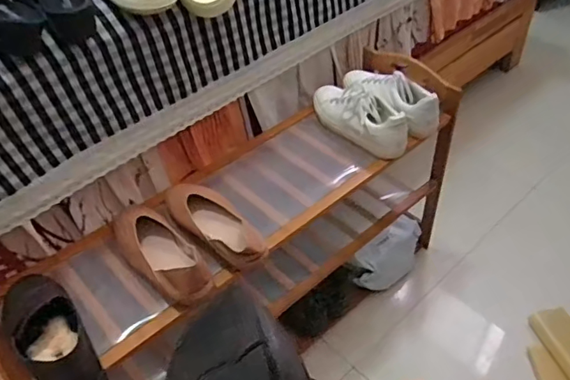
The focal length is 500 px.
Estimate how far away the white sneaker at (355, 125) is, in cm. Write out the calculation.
Edges: (314, 92), (407, 147)
Actual size across the line of sight ≈ 20.5 cm
Size in pixels = sqrt((407 - 314)^2 + (147 - 92)^2) = 108 px
Depth = focal length * actual size / size in pixels = 500 * 20.5 / 108 = 94.9 cm
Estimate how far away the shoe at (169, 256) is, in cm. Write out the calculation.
Edges: (119, 213), (204, 297)
Actual size across the line of sight ≈ 18.1 cm
Size in pixels = sqrt((204 - 119)^2 + (297 - 213)^2) = 120 px
Depth = focal length * actual size / size in pixels = 500 * 18.1 / 120 = 75.4 cm
